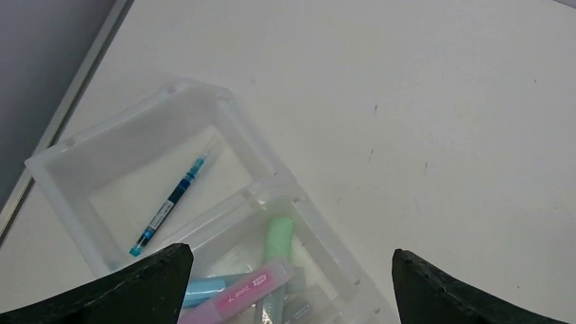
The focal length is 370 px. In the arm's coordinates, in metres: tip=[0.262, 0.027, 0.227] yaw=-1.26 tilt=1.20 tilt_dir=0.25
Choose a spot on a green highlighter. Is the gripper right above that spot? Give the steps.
Green highlighter: pixel (269, 309)
Spot straight below the gripper: (261, 295)
Error right in the image ≈ 0.007 m
Error up in the image ≈ -0.010 m
Image right, in the arm's axes = (cos(yaw), sin(yaw)) = (cos(-1.26), sin(-1.26)) = (0.306, -0.952)
Image up, in the arm's axes = (-sin(yaw), cos(yaw)) = (0.952, 0.306)
Move = error right × image right + error up × image up = 0.007 × (0.306, -0.952) + (-0.010) × (0.952, 0.306) = (-0.007, -0.010) m
Target = tip + move = (0.262, 0.027) + (-0.007, -0.010) = (0.255, 0.017) m
Distance to move = √((-0.007)² + (-0.010)²) = 0.012 m
Lined up (within 0.02 m)? 0.012 < 0.02, so yes
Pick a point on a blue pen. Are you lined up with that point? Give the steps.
Blue pen: pixel (205, 158)
Spot straight below the gripper: (261, 295)
Error right in the image ≈ -0.061 m
Error up in the image ≈ 0.138 m
Image right, in the arm's axes = (cos(yaw), sin(yaw)) = (cos(-1.26), sin(-1.26)) = (0.306, -0.952)
Image up, in the arm's axes = (-sin(yaw), cos(yaw)) = (0.952, 0.306)
Move = error right × image right + error up × image up = -0.061 × (0.306, -0.952) + 0.138 × (0.952, 0.306) = (0.113, 0.100) m
Target = tip + move = (0.262, 0.027) + (0.113, 0.100) = (0.375, 0.127) m
Distance to move = √(0.113² + 0.100²) = 0.151 m
Lined up (within 0.02 m)? 0.151 ≥ 0.02, so no
